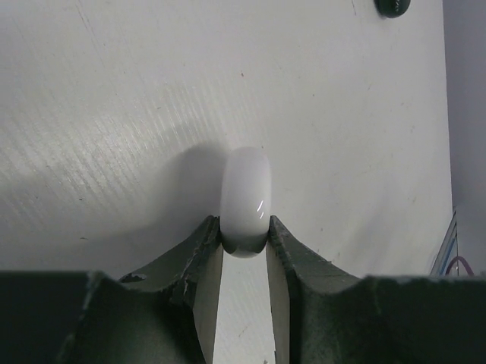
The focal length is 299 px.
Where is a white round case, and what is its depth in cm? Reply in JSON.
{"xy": [245, 199], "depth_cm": 11.2}
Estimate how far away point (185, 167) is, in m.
0.137
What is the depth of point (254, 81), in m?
0.166
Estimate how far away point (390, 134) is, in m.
0.315
